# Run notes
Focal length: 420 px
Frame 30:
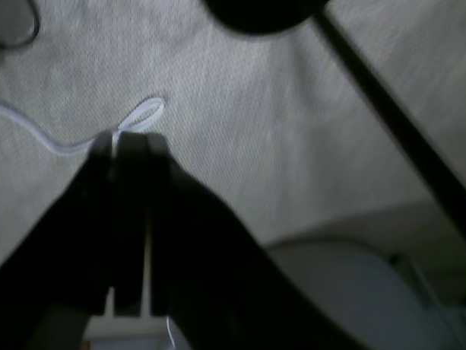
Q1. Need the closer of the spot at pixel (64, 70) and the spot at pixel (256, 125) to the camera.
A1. spot at pixel (64, 70)

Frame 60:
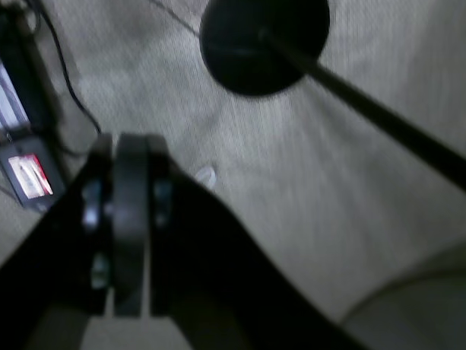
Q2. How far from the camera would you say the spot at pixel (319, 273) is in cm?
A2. 106.7

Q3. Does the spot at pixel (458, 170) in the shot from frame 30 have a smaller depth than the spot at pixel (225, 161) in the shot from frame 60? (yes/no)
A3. no

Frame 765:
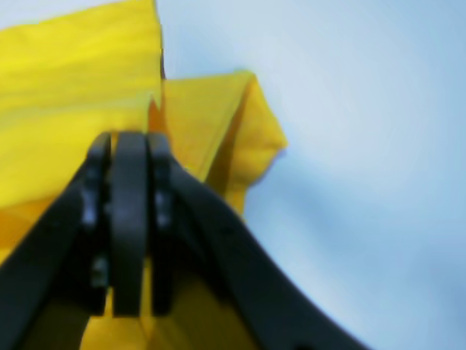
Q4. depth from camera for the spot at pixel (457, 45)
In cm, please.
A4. 26.5

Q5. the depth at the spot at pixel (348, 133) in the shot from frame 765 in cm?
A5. 25.4

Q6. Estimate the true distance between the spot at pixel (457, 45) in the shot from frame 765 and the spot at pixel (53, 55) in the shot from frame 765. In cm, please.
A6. 22.8

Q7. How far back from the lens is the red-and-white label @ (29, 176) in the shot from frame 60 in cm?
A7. 68.8

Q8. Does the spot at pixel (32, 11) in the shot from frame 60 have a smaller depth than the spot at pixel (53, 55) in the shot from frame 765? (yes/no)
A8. no

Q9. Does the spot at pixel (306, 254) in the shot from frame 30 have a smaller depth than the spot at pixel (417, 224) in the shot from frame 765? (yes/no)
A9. no

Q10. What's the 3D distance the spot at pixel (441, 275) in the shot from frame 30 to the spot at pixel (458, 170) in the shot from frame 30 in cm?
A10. 59.1

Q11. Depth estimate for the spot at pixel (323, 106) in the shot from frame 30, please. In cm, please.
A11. 82.9

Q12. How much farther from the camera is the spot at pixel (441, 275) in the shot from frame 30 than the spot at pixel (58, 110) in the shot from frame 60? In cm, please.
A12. 82.3

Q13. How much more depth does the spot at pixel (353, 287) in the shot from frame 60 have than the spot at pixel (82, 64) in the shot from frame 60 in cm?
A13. 41.9

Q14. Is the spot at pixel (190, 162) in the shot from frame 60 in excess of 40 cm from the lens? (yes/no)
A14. yes

